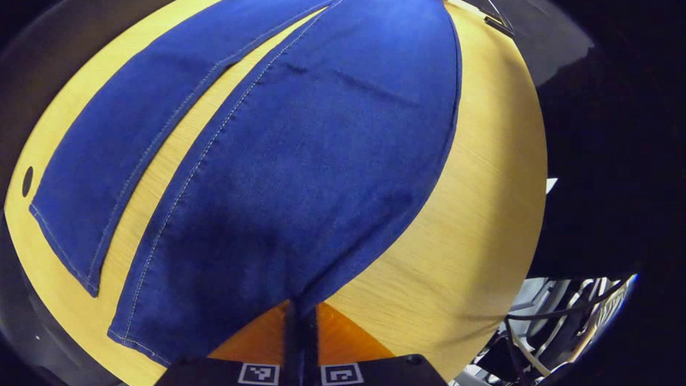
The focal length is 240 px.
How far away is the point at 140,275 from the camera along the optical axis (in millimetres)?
114

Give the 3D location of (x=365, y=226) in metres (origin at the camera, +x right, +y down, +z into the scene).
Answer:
(0.015, 0.024, 0.150)

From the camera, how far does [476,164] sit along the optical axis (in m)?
0.186

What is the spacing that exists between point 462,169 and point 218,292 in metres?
0.212

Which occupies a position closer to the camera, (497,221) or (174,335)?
(174,335)

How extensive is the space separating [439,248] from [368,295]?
2.54 inches

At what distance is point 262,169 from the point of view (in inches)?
5.94

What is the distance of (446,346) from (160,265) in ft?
0.771

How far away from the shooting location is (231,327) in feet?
0.375

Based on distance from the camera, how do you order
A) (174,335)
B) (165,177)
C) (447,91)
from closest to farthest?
(174,335) → (165,177) → (447,91)

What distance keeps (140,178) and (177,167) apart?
3.8 cm

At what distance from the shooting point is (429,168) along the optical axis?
173 millimetres

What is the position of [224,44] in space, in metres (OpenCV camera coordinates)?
(-0.117, -0.187, 0.180)

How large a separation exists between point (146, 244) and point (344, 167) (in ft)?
0.529

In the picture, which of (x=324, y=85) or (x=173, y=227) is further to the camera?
(x=324, y=85)

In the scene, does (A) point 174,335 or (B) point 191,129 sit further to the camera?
(B) point 191,129

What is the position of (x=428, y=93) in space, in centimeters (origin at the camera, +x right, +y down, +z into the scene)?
(8.7, -10.8, 19.8)

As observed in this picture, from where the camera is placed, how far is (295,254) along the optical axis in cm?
13.8

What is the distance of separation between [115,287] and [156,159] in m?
0.132

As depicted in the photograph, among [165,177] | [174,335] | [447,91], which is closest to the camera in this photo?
[174,335]

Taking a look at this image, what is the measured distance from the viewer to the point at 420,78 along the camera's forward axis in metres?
0.203

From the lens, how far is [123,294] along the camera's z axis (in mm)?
105

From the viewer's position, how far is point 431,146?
18.0 centimetres
